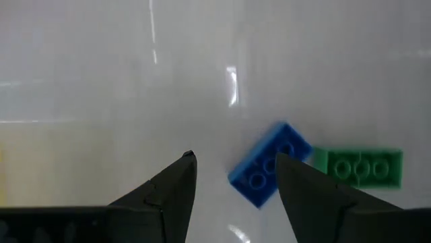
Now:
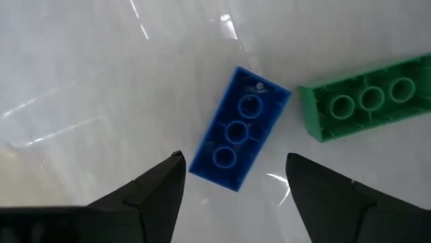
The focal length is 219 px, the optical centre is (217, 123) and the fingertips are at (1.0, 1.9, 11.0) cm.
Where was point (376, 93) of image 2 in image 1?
[365, 167]
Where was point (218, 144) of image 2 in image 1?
[256, 171]
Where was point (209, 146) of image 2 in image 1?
[250, 170]
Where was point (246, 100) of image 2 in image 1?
[283, 147]
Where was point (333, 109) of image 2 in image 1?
[337, 168]
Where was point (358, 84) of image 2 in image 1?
[355, 157]
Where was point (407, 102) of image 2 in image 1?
[382, 179]
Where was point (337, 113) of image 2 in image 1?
[339, 172]
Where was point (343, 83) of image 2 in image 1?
[346, 153]
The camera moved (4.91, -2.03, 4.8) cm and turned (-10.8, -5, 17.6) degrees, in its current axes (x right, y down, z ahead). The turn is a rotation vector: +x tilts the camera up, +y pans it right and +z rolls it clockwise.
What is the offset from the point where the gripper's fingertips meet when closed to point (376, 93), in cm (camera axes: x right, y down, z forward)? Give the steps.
Same point in image 1: (365, 167)
Lens distortion: small
Corrected for the turn = (365, 167) rotated by (10.8, 5, -17.6) degrees = (395, 75)
Parallax in x = 395 - 376 = 19 px
Pixels from centre = 395 - 217 = 178 px
Depth = (focal length * move right - pixels from centre * move ahead) / parallax = (219 * 4.91 - 178 * 4.8) / 19 = (1075.29 - 854.4) / 19 = 220.89 / 19 = 11.6 cm
Right of the camera ~ 8.6 cm
Down from the camera ~ -1.7 cm
Offset = (right, down, depth) - fingertips = (8.6, -1.7, 11.6) - (1.0, 1.9, 11.0) = (7.6, -3.6, 0.6) cm
Would closing now pinch that exact spot? no
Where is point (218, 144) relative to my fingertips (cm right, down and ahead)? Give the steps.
Same point in image 1: (256, 171)
Lens distortion: small
Corrected for the turn = (256, 171) rotated by (10.8, 5, -17.6) degrees = (282, 113)
Parallax in x = 282 - 218 = 64 px
Pixels from centre = 282 - 217 = 65 px
Depth = (focal length * move right - pixels from centre * move ahead) / parallax = (219 * 4.91 - 65 * 4.8) / 64 = (1075.29 - 312) / 64 = 763.29 / 64 = 11.9 cm
Right of the camera = (x - centre x) * depth / focal length = (218 - 217) * 11.9 / 219 = 0.1 cm
Down from the camera = (y - centre y) * depth / focal length = (144 - 123) * 11.9 / 219 = 1.1 cm
Offset = (right, down, depth) - fingertips = (0.1, 1.1, 11.9) - (1.0, 1.9, 11.0) = (-0.9, -0.8, 0.9) cm
Would closing now pinch that exact spot? maybe
